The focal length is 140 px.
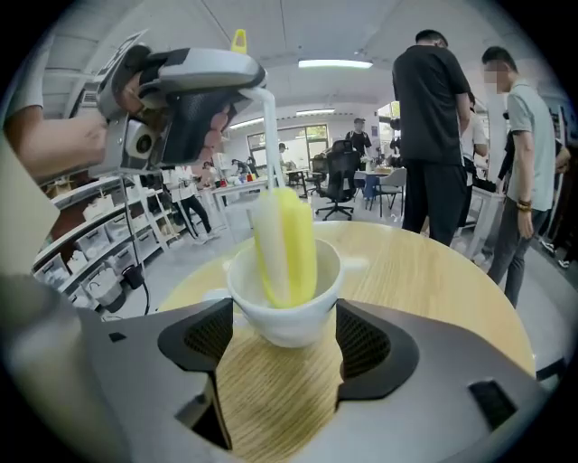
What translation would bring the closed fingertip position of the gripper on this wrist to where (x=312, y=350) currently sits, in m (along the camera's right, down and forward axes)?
(0.033, 0.073, 0.012)

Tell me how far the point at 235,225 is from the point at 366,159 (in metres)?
2.62

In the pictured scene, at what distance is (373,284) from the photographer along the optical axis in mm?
177

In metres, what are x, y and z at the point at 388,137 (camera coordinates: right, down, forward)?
(4.082, -3.855, 4.170)

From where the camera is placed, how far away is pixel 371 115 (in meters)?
3.79

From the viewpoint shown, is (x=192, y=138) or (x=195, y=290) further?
(x=195, y=290)

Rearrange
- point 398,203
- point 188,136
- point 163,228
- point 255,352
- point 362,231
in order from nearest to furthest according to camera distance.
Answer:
point 188,136
point 255,352
point 362,231
point 163,228
point 398,203

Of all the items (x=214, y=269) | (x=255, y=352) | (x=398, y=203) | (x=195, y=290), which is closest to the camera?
(x=255, y=352)

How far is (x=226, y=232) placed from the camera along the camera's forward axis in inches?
87.14

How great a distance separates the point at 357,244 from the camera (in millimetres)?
271

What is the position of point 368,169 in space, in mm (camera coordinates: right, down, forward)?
(1404, -1114, 2095)

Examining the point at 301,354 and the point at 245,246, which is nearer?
the point at 301,354

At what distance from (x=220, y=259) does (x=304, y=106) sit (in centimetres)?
457.9

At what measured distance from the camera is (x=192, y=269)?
1.44m

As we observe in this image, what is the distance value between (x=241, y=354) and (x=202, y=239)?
2434mm

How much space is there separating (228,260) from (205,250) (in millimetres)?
1831

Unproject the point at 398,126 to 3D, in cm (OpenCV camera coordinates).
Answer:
(221.8, -214.3, 188.5)

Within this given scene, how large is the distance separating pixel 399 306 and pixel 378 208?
266.6 centimetres

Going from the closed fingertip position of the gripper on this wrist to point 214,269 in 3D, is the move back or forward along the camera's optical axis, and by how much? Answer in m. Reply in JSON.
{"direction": "forward", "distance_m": 0.159}

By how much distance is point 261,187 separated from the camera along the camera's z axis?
4.076ft

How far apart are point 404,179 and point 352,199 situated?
1284 mm

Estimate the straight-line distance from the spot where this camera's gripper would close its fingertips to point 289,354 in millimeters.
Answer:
78

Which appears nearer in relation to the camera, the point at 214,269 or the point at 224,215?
the point at 214,269

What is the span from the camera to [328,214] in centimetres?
203.9

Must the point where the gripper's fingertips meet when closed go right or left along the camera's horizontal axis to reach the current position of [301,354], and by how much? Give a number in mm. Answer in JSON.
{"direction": "right", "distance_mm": 21}

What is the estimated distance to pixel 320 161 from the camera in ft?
11.72

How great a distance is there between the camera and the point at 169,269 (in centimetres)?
144.7
